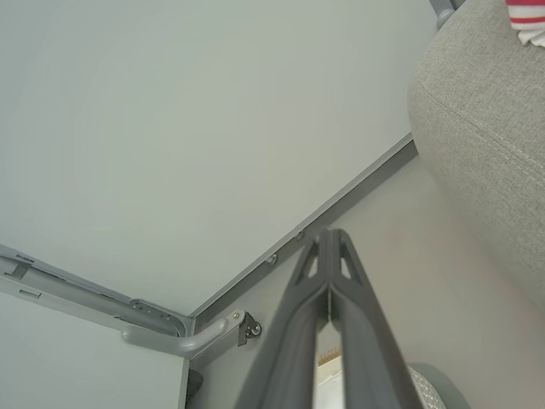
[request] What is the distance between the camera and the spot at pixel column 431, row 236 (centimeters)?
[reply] About 57 centimeters.
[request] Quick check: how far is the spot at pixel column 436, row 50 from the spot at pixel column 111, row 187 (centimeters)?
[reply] About 63 centimeters.
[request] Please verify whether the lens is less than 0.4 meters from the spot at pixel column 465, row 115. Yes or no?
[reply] Yes.
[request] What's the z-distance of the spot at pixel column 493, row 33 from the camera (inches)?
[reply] About 9 inches.
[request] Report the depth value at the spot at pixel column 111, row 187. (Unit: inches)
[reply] About 27 inches.
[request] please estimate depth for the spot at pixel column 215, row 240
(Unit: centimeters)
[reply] About 79 centimeters.
